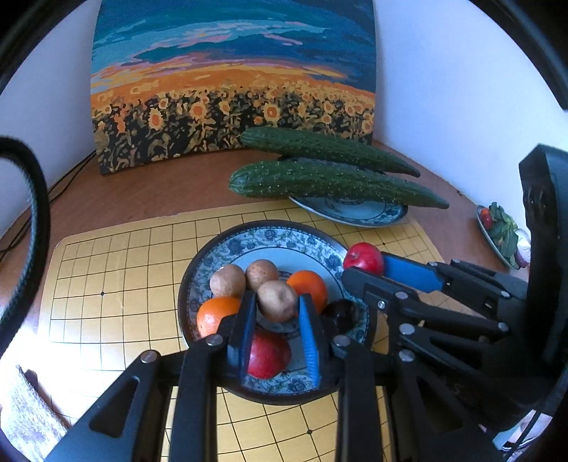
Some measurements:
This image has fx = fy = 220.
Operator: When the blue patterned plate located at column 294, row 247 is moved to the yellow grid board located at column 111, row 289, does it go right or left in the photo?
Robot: left
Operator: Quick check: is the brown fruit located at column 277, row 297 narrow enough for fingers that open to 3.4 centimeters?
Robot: yes
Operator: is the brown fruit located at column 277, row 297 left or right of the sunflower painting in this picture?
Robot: right
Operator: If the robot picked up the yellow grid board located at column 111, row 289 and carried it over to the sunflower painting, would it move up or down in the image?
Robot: up
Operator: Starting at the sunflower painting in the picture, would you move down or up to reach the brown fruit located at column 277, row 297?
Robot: down
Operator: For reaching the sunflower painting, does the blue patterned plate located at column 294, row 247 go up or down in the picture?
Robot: up
